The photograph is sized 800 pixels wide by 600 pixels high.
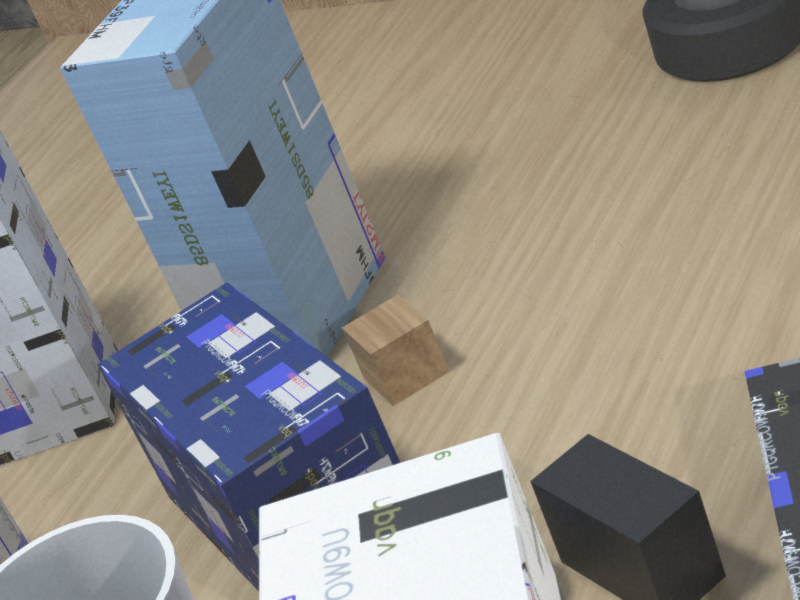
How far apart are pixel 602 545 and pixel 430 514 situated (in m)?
0.256

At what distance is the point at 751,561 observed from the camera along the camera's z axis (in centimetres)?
62.1

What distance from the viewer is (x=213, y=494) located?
65.4 centimetres

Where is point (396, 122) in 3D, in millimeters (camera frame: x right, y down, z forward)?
(-2, -102, 988)

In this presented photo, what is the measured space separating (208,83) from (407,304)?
5.24 inches

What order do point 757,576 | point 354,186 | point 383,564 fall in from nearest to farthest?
point 383,564
point 757,576
point 354,186

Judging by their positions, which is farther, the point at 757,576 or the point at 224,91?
the point at 224,91

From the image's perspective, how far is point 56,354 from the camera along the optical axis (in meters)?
0.804

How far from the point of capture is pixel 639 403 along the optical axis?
0.713 m

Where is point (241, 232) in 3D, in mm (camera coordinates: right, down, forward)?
(-71, -30, 768)

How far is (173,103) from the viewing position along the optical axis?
734mm

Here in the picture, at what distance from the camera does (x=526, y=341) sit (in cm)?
77.4

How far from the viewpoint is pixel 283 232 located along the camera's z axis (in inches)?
30.90

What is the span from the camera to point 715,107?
0.884m

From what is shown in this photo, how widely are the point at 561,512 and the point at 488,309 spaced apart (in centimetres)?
19.6

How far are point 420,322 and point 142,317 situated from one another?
20.5cm

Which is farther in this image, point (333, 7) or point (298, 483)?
point (333, 7)
